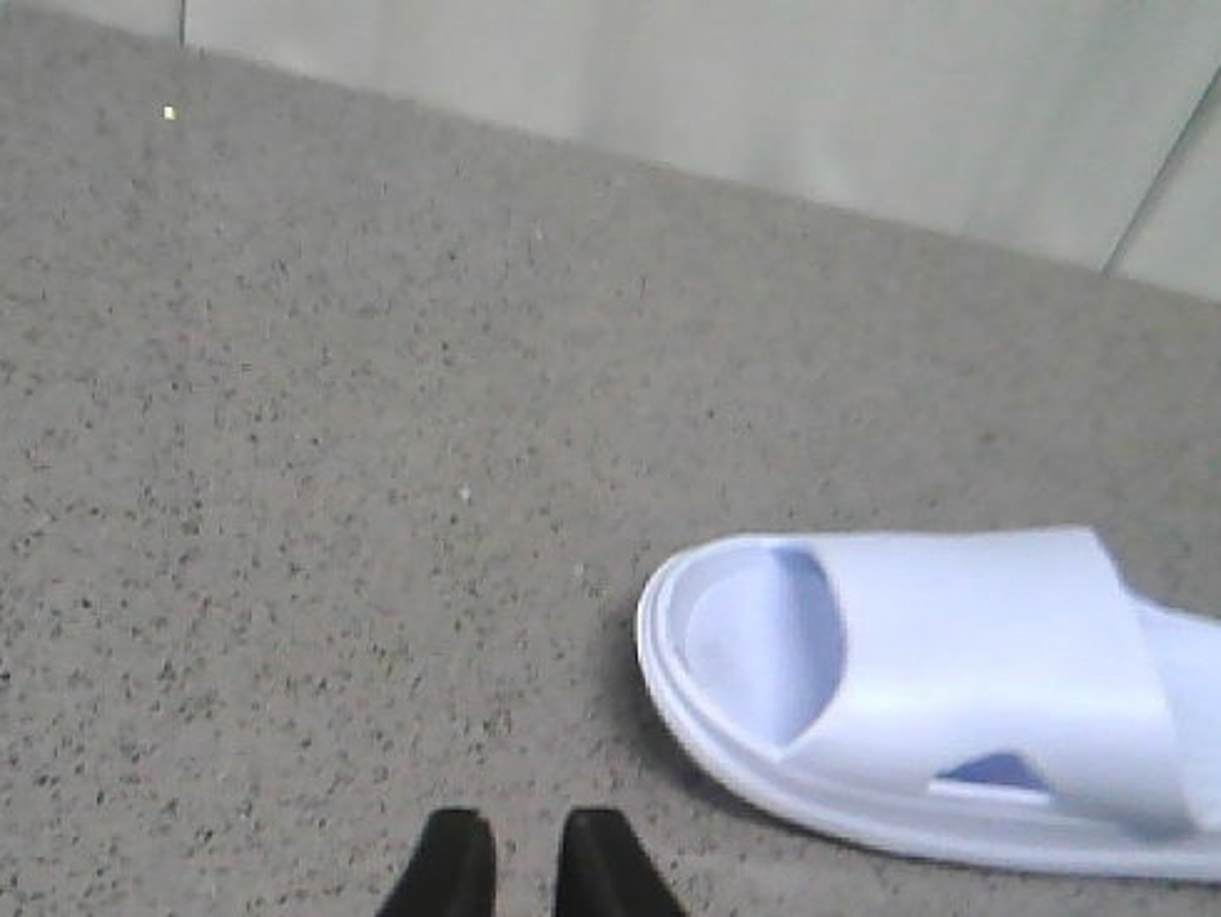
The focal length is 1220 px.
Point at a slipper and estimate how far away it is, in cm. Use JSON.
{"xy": [965, 698], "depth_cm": 30.3}
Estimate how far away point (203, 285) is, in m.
0.421
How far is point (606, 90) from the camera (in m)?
0.551
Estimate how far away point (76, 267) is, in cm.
41.2
